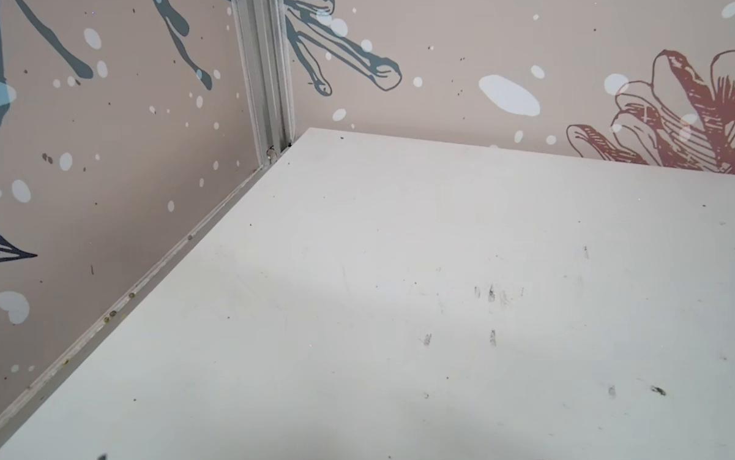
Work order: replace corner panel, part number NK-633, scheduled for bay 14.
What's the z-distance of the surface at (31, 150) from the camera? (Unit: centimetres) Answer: Roughly 26.1 cm
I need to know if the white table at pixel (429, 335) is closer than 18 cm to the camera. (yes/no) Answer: No
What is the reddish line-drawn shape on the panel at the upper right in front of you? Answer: It looks like a printed drawing of a flower with petals.
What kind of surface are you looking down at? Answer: A flat white surface with dark scuff marks
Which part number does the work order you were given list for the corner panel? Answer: NK-633
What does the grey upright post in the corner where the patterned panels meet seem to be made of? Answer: It seems to be made of metal, probably aluminium.
